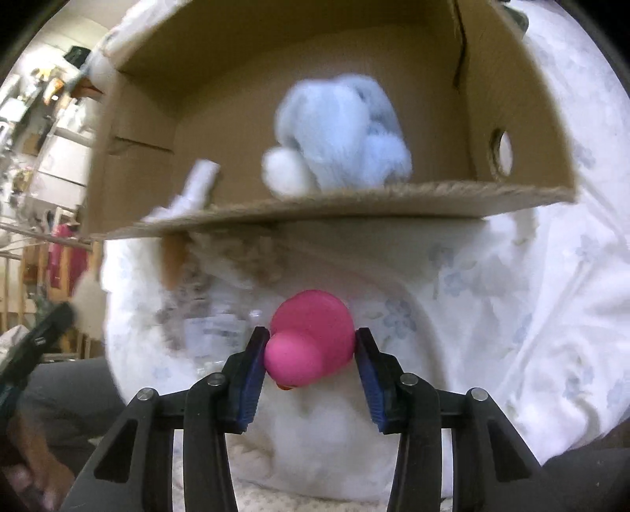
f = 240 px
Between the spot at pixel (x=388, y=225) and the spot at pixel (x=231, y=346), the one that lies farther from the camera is the spot at pixel (x=231, y=346).
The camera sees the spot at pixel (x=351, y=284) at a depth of 13 centimeters.
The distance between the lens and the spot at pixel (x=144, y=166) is 17 centimeters.
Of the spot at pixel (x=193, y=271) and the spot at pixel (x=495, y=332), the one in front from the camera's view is the spot at pixel (x=495, y=332).
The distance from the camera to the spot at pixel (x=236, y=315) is 16 centimeters.
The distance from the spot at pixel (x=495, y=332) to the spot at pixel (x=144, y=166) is 29 centimeters.
